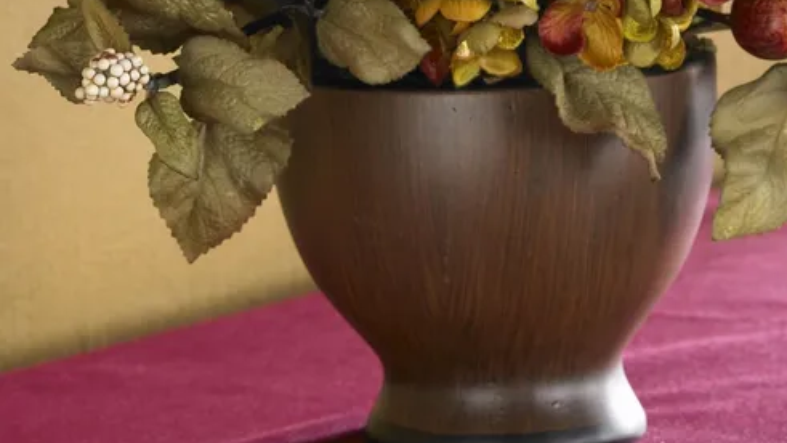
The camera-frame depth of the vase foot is one hundred six centimetres.
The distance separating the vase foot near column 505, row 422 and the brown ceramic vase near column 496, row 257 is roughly seven centimetres.
